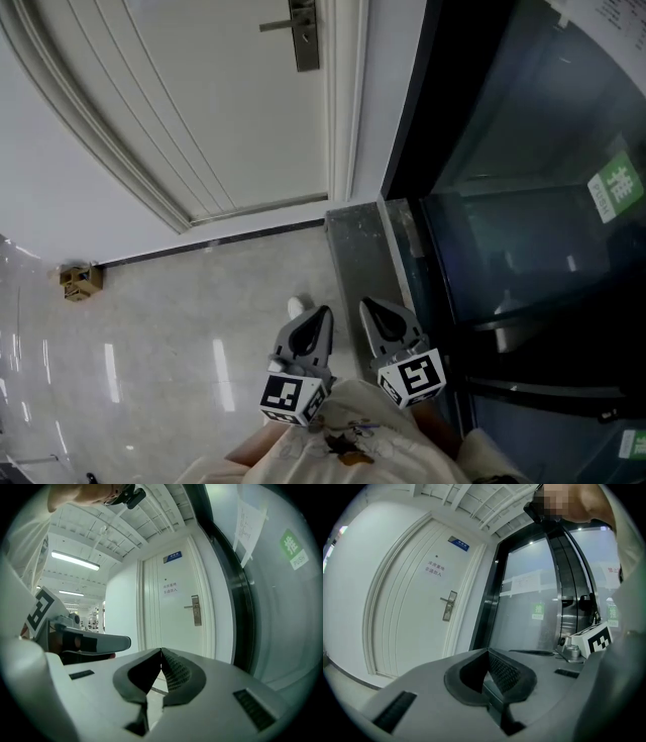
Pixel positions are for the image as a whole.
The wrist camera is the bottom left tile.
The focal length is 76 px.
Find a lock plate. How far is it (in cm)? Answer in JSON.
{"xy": [196, 610], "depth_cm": 78.0}
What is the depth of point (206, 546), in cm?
71.4
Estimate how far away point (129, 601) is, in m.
1.361
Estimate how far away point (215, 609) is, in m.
0.659
